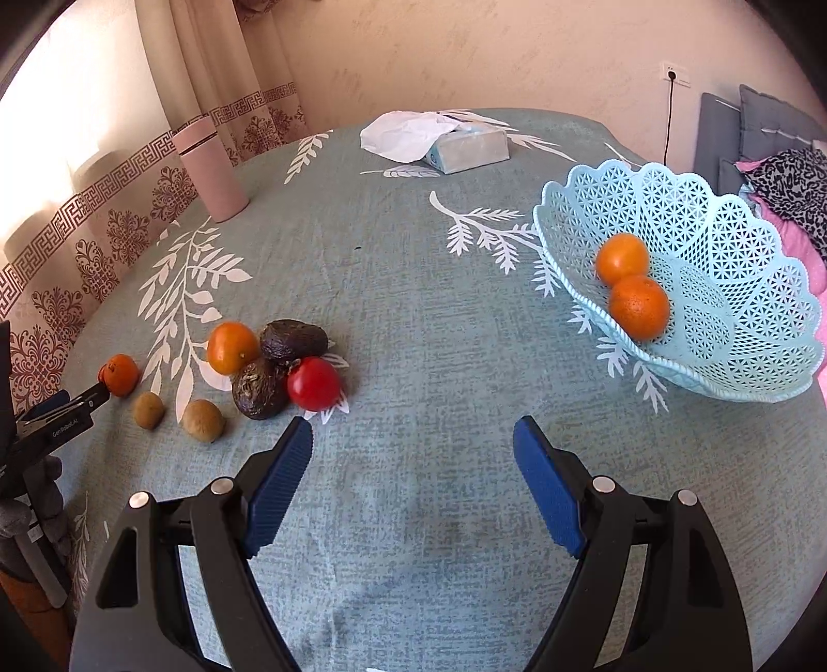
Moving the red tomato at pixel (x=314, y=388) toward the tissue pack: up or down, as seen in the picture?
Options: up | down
up

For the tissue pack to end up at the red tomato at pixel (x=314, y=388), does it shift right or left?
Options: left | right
left

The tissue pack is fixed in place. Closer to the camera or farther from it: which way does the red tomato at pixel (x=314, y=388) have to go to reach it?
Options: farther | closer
farther

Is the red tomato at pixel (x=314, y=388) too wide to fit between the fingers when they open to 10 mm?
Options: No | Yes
Yes

